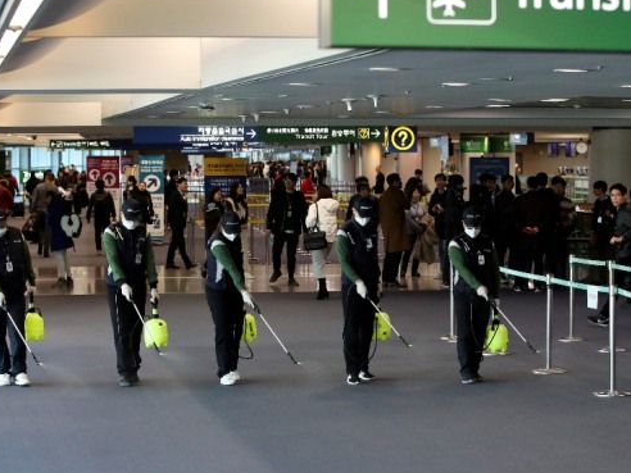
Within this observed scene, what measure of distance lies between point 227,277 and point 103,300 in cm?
844

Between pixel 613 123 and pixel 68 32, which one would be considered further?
pixel 613 123

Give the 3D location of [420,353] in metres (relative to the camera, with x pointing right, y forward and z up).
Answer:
(1.19, 15.47, -1.33)

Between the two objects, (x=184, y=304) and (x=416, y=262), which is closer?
(x=184, y=304)

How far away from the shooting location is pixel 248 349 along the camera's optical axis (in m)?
15.1

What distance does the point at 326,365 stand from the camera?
47.7ft

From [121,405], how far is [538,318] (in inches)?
308

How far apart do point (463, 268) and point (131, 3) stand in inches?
159

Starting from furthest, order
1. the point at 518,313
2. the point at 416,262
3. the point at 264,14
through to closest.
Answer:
the point at 416,262, the point at 518,313, the point at 264,14

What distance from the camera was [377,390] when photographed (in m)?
13.0

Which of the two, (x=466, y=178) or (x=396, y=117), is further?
(x=466, y=178)

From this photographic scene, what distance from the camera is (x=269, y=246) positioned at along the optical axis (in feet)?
102

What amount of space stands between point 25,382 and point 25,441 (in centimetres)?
259

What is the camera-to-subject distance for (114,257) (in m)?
13.2

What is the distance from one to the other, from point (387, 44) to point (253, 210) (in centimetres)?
3360

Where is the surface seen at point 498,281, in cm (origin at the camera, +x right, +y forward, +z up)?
(181, 1337, -44)

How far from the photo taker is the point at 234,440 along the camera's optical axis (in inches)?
422

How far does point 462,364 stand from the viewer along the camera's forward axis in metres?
13.4

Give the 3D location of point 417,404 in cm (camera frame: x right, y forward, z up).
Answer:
(92, 1228, -152)

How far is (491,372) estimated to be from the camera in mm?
14092

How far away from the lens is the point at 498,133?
42.8 m

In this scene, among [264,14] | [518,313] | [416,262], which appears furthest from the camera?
[416,262]

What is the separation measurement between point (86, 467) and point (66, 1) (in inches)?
134
